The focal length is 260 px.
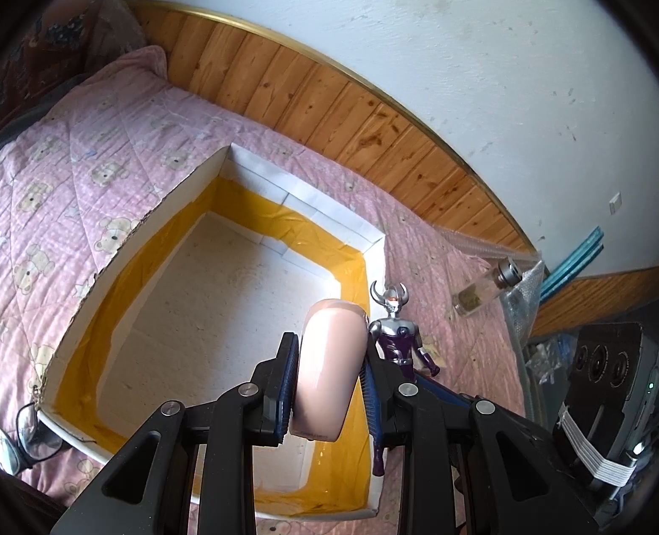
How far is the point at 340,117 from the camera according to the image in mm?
561

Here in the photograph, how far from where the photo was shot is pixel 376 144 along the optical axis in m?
0.61

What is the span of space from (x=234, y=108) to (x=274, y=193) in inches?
17.05

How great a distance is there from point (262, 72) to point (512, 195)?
80.2cm

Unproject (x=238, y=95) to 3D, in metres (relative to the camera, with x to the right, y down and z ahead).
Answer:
(-0.223, -0.427, 0.513)

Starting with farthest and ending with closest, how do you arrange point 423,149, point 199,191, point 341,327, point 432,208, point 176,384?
point 432,208 > point 423,149 > point 199,191 > point 176,384 > point 341,327

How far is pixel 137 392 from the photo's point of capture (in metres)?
0.17

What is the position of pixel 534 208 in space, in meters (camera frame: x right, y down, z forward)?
(0.713, -0.209, 0.685)

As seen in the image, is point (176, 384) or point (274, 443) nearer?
point (274, 443)

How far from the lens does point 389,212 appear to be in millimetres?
663

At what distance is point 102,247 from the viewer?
0.719 feet

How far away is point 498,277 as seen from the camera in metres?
0.52

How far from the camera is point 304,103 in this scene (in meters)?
0.54

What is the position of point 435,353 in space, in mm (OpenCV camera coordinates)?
(201, 162, 447)

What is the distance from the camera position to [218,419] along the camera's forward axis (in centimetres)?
6.0

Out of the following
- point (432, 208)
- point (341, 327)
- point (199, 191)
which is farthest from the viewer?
point (432, 208)

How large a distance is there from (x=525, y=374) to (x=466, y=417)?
94.8cm

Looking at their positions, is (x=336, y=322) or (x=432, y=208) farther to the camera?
(x=432, y=208)

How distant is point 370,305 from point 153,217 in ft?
0.74

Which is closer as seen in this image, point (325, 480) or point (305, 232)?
point (325, 480)

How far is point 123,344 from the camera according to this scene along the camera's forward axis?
0.620 ft

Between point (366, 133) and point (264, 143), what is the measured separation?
25.1 cm

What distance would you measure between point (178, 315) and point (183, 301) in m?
0.02
